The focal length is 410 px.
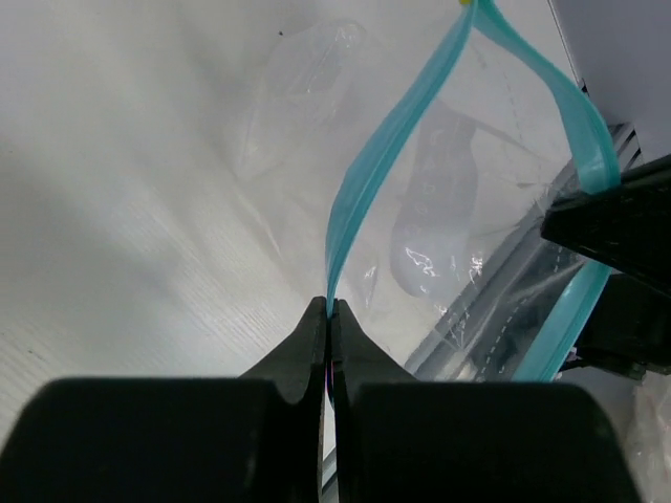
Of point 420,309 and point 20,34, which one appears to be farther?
point 420,309

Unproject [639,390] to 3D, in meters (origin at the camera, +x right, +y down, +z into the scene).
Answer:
(0.446, 0.200, 0.597)

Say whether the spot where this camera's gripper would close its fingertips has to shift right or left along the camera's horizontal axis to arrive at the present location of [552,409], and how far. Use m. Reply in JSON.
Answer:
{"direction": "right", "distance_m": 0.019}

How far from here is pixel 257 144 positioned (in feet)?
0.949

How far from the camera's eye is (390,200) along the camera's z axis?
353mm

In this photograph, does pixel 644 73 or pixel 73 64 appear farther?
pixel 644 73

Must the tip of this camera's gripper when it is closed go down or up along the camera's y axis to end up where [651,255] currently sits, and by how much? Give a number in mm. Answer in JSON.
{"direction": "up", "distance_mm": 19}

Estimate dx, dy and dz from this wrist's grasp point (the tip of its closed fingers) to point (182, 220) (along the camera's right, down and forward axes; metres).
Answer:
(-0.099, -0.042, 0.118)

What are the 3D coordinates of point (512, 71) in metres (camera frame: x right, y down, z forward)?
(0.183, -0.192, 0.425)

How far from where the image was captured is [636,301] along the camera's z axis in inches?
13.44

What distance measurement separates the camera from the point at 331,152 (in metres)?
0.320

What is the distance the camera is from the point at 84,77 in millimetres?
234

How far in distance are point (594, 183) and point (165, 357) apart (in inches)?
10.12

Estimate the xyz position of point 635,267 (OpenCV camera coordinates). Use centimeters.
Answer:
(10.7, 0.4, 14.5)

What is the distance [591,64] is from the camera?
0.521m

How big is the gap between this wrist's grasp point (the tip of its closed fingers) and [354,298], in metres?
0.193

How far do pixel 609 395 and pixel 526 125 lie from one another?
0.401 meters

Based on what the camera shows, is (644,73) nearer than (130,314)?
No

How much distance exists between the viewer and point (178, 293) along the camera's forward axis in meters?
0.269

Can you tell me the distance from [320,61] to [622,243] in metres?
0.248

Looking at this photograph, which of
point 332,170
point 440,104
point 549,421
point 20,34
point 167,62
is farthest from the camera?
point 440,104

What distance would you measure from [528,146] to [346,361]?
440mm

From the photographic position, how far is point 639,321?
1.103 ft

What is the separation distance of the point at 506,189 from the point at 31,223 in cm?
41.1

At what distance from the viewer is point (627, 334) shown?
339 mm

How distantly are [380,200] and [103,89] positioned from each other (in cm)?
21.2

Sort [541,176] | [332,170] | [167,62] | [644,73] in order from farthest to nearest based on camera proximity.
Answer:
[644,73] → [541,176] → [332,170] → [167,62]
